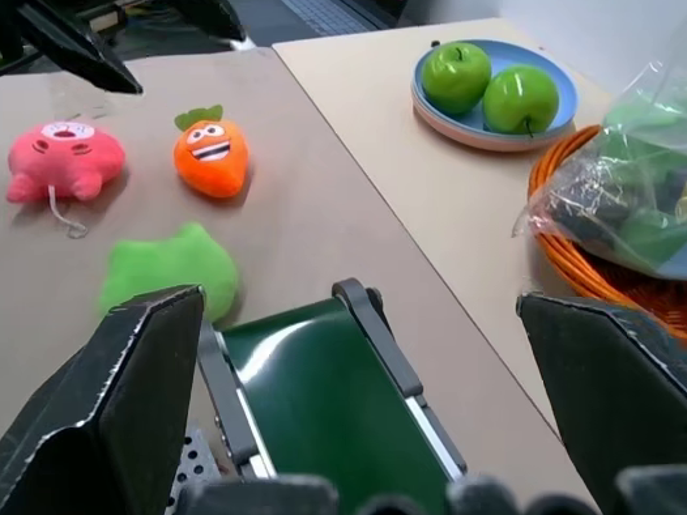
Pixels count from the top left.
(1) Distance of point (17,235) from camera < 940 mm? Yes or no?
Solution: yes
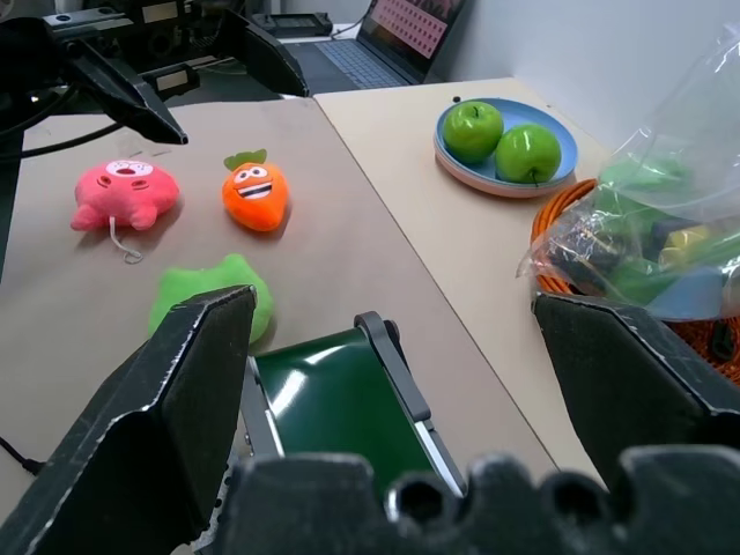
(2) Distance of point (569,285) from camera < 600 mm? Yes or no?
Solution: yes
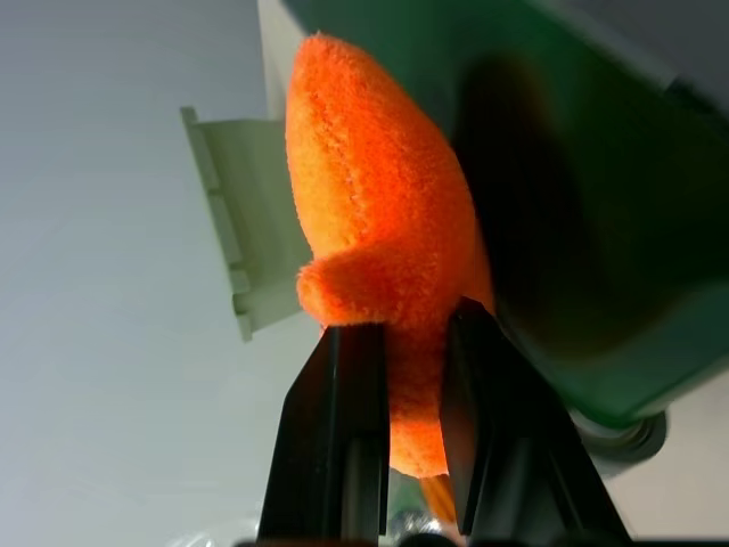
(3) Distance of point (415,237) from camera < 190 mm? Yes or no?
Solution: yes
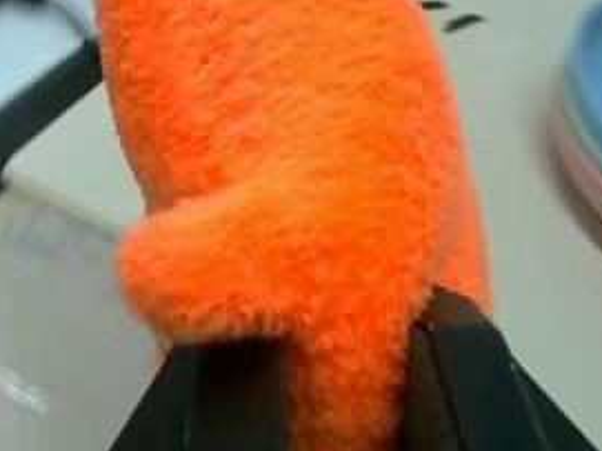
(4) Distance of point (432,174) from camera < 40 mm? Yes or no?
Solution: no
